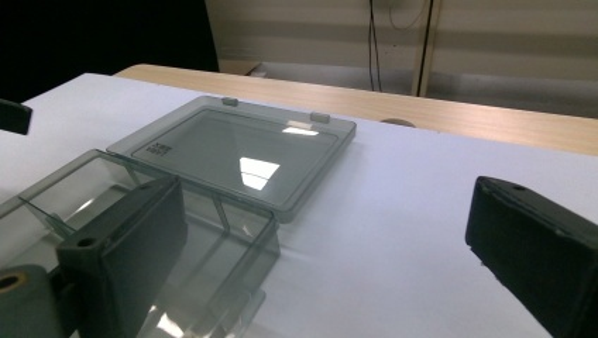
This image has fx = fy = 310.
**Question:** Judge whether point (x=196, y=228) lies more than 10 centimeters away from the camera.
**Answer:** Yes

**Question:** Camera-to-tray @ (x=85, y=183) range? In cm, please.
**Answer:** 26.9 centimeters

**Question:** Depth estimate for the lid @ (x=240, y=148), please. In cm, please.
**Answer:** 31.4 centimeters

**Question:** Say the depth of point (x=162, y=58). In cm, please.
**Answer:** 108.8 centimeters

**Question:** Where along the depth axis is point (x=342, y=127), counting from the camera? In cm, please.
**Answer:** 31.8 centimeters

**Question:** Of point (x=68, y=133) and point (x=545, y=304), which has the smaller depth?
**Answer:** Point (x=545, y=304)

**Question:** Say how much deeper point (x=69, y=90) sits than point (x=255, y=165). In cm, please.
**Answer:** 19.8 centimeters

**Question:** What is the direct line distance between point (x=255, y=165) and the lid @ (x=240, y=148)? In cm, please.
**Answer:** 3.5 centimeters

